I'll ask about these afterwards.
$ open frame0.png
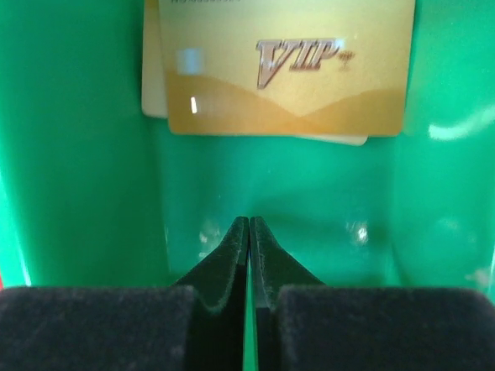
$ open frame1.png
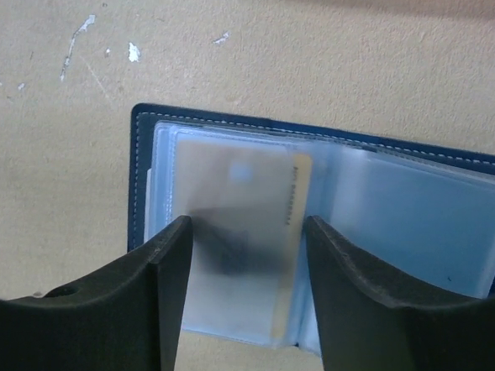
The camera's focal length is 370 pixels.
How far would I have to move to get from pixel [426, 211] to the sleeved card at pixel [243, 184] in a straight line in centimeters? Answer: 7.3
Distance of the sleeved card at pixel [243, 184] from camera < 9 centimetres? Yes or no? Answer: No
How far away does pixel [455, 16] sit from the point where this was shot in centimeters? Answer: 13.1
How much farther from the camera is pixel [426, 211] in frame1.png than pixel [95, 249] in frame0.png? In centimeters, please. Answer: 2.5
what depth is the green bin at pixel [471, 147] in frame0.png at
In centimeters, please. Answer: 8.9
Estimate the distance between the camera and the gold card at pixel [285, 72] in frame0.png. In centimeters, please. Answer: 12.6
